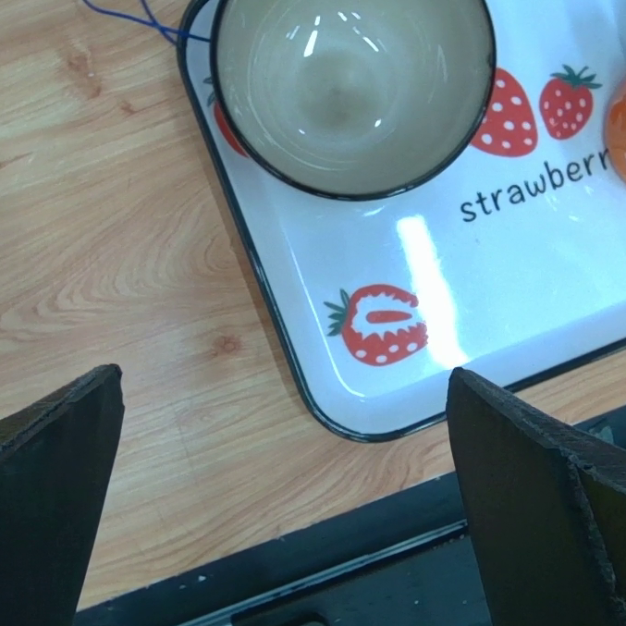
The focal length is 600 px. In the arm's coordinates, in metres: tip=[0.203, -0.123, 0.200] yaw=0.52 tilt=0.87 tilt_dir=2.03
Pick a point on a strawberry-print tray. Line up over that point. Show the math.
Strawberry-print tray: at (507, 272)
Spot straight below the gripper: (265, 340)
Offset right in the picture ≈ 0.140 m
Offset up in the picture ≈ 0.039 m
Picture right, in the arm's axes = (cos(yaw), sin(yaw)) = (cos(0.52), sin(0.52)) = (0.868, 0.497)
Picture up, in the arm's axes = (-sin(yaw), cos(yaw)) = (-0.497, 0.868)
Move = offset right × picture right + offset up × picture up = 0.140 × (0.868, 0.497) + 0.039 × (-0.497, 0.868) = (0.102, 0.103) m
New position = tip + move = (0.203, -0.123) + (0.102, 0.103) = (0.305, -0.020) m
Length of the move = √(0.102² + 0.103²) = 0.145 m
Lined up before moving (within 0.02 m)? 0.145 ≥ 0.02, so no
